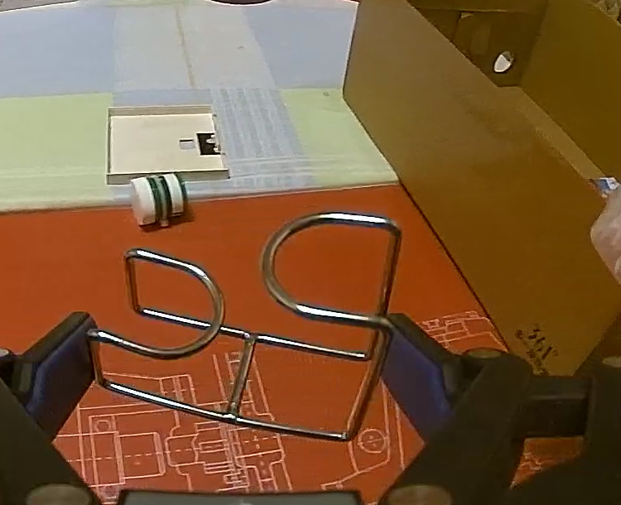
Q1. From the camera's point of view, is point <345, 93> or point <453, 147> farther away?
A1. point <345, 93>

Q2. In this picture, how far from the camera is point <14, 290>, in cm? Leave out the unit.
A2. 34.2

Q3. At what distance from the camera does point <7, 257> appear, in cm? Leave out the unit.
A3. 35.7

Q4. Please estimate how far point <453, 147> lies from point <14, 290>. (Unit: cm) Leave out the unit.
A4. 28.9

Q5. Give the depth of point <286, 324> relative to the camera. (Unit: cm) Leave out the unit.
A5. 36.3

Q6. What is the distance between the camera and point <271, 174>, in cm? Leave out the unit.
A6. 45.5

